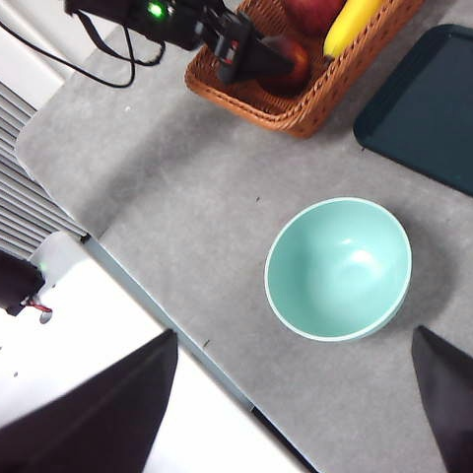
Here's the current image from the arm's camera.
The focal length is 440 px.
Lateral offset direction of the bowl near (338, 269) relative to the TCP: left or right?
right
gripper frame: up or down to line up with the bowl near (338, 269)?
down
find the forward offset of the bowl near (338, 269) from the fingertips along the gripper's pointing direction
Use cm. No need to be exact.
26 cm
